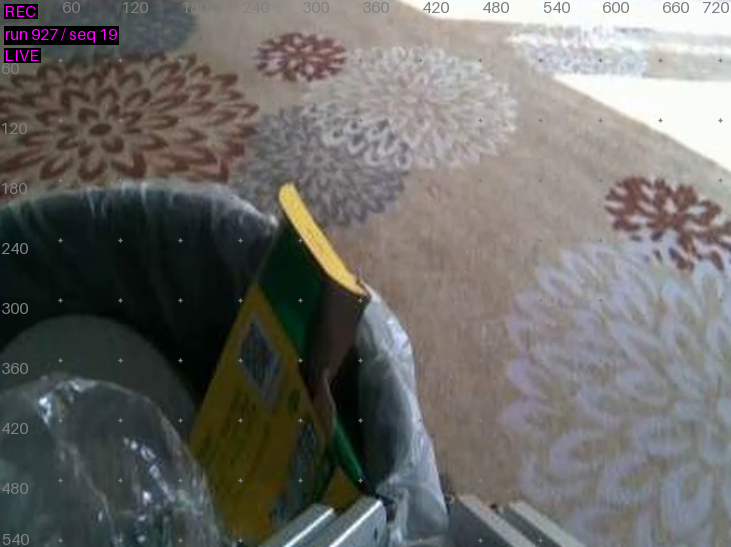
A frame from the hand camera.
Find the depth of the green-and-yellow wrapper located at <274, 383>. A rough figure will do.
Looks like 0.18 meters.
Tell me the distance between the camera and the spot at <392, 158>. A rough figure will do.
The camera is 1.02 meters from the spot at <392, 158>.
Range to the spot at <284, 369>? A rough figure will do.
Its depth is about 0.18 meters.
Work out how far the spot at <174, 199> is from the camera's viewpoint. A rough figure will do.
Roughly 0.21 meters.
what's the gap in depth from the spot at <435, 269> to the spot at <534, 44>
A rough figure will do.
0.56 meters, approximately.
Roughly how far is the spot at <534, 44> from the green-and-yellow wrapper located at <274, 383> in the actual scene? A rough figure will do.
1.35 meters
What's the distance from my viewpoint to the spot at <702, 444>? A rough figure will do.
Approximately 0.64 meters.
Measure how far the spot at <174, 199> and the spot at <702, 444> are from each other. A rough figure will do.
About 0.66 meters.
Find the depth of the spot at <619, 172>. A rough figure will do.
Depth: 1.02 meters.
